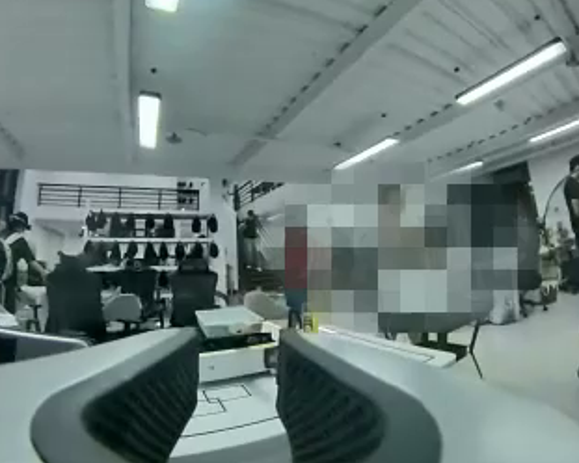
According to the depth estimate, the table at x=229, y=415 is 0.51 m from the camera.
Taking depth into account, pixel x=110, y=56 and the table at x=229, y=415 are 2.77 m apart.
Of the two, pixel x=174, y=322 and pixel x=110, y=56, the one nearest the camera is pixel x=110, y=56.
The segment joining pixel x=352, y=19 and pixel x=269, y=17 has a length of 0.70 m.
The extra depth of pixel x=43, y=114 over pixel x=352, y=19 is 0.48 m.
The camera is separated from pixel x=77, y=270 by 1.92 m.
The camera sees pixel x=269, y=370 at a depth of 0.74 m.
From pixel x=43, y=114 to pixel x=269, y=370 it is 3.79 m.
